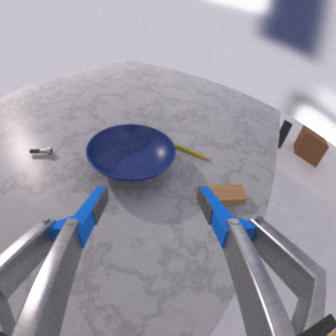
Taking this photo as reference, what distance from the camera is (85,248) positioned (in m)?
0.19

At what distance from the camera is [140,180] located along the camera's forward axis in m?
0.25

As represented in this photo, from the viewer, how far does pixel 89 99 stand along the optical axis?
0.52 meters

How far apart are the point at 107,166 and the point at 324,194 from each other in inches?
93.40

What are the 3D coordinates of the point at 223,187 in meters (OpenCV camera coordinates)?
(0.094, 0.033, 0.284)

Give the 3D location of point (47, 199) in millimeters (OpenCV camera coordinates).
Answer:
(-189, 51, 225)

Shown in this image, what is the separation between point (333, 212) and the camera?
1305 millimetres

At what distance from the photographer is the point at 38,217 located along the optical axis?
0.657ft

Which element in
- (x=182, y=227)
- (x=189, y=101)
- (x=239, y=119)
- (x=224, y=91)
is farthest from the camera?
(x=224, y=91)

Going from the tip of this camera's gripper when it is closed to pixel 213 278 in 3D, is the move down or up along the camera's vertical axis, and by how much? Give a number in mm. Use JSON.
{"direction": "down", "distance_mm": 120}

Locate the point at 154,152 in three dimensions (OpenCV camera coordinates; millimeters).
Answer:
(-27, -31, 339)

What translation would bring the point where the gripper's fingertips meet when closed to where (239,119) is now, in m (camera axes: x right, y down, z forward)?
(0.264, -0.185, 0.437)

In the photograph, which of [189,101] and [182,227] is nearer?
[182,227]

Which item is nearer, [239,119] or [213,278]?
[213,278]

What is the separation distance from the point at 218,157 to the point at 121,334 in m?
0.36

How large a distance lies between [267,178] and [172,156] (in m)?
0.23

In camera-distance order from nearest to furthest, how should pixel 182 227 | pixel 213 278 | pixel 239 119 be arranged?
pixel 213 278 → pixel 182 227 → pixel 239 119

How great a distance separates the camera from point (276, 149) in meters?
0.46

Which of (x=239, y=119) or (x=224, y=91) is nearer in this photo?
(x=239, y=119)

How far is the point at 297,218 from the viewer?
1196 millimetres

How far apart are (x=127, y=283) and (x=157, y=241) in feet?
0.22

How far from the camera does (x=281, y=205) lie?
1287 mm

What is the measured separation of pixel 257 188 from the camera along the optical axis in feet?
1.05

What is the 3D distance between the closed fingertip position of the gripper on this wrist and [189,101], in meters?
0.55

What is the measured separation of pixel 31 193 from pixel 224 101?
2.416ft

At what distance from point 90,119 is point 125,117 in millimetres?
95
